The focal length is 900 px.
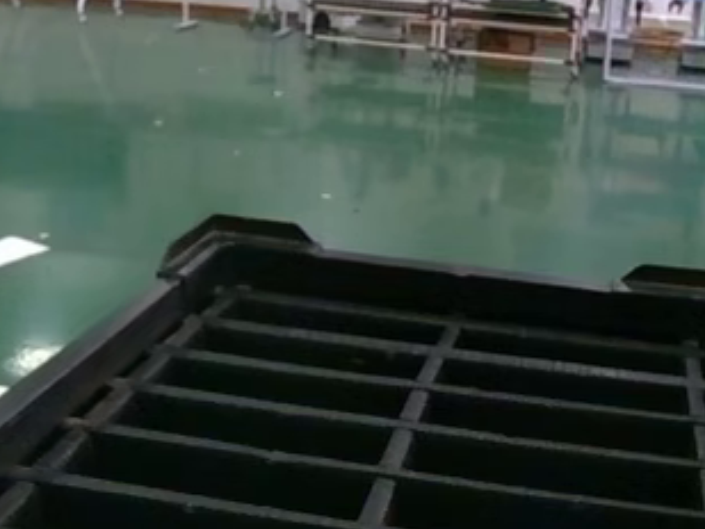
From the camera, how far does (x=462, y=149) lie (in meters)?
4.358

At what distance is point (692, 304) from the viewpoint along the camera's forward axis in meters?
0.509

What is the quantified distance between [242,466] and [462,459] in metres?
0.100

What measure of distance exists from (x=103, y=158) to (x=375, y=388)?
3741 mm

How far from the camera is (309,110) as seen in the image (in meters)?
4.922

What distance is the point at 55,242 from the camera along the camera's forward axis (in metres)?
3.101

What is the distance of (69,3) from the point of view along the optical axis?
24.045 ft

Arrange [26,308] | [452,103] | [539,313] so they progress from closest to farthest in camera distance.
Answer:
[539,313] < [26,308] < [452,103]

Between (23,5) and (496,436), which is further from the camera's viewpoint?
(23,5)

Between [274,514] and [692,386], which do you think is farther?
[692,386]

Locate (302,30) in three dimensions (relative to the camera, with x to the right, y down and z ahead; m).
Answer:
(-0.363, -1.725, 6.590)

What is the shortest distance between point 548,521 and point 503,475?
0.143 feet

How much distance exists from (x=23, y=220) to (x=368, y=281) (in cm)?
296.9

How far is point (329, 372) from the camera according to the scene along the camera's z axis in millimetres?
486

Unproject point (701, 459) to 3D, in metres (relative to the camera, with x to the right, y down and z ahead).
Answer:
(0.160, 0.090, 0.399)

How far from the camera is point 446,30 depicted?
19.762 ft

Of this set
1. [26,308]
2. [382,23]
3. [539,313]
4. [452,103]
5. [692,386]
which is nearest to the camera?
[692,386]

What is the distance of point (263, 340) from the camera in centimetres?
52.4

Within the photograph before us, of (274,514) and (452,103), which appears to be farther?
(452,103)

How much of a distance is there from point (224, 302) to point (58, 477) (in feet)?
0.583

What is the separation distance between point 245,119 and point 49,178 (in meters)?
1.239

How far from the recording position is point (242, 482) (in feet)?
1.374

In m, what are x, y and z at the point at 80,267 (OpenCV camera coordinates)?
(-0.829, 0.005, 2.907)
